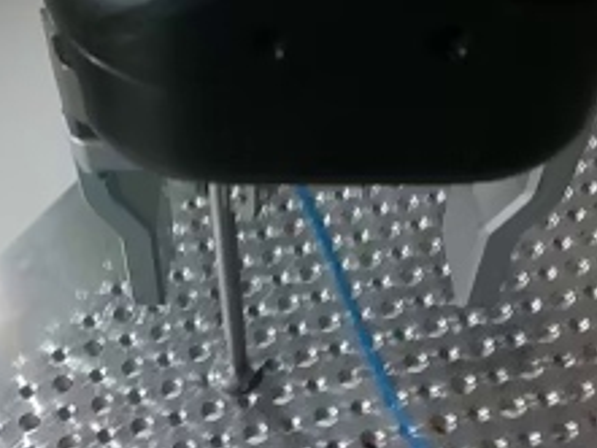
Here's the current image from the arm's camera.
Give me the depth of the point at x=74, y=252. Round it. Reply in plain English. The distance from the camera to the point at x=74, y=252 is 0.38 m.
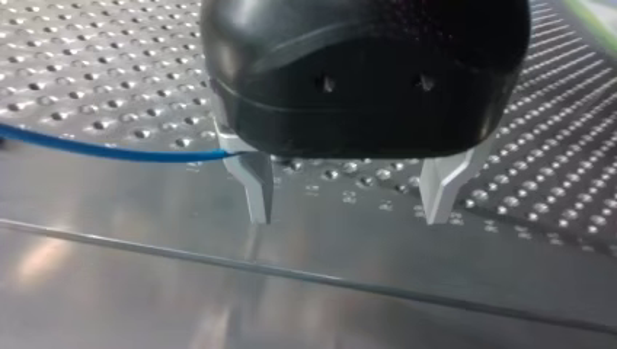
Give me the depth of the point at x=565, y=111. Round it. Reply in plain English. The distance from the camera to the point at x=565, y=111 is 0.38 m.
